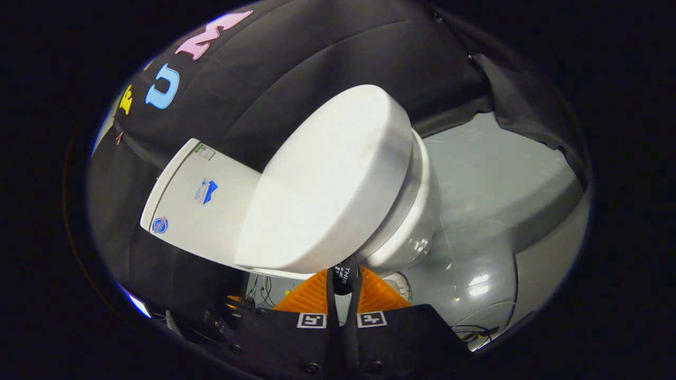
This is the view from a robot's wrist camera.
Of the point at (253,150) and the point at (465,139), which one is farther from the camera?
point at (253,150)
Please report the distance between the lens and the point at (415,106). Measure in cm. Number only.
49.6
Give me the depth of the point at (460,250). Measure in cm. Number only.
32.5
Could you estimate how far the point at (213,284) is from the camera? Measure in cm. Number only.
78.7
Okay, the point at (373,71) versus the point at (442,302): which one's closer to the camera?
point at (442,302)
Give the 3D distance separating the point at (415,106) and the point at (465,139). Measure in cm. Number only.
22.1
